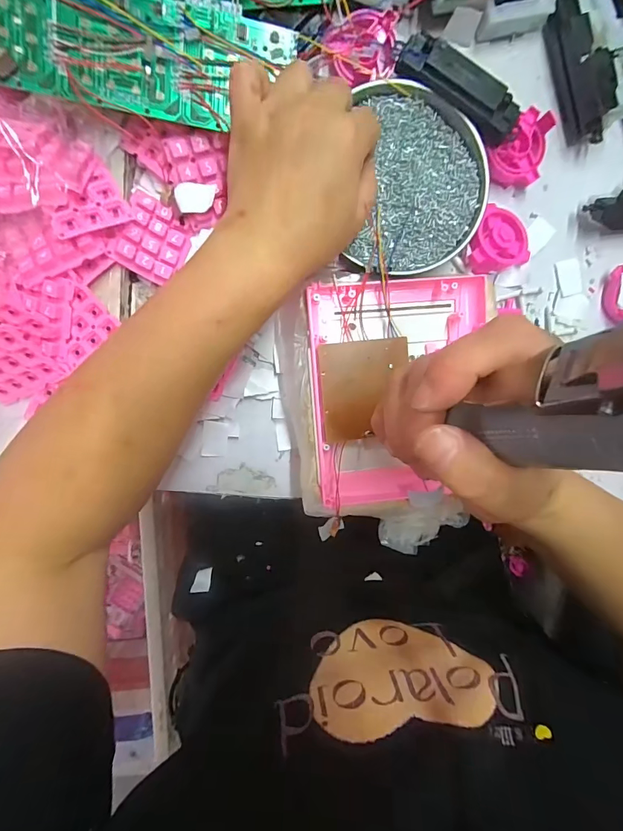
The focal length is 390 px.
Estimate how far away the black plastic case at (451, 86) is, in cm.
28.8
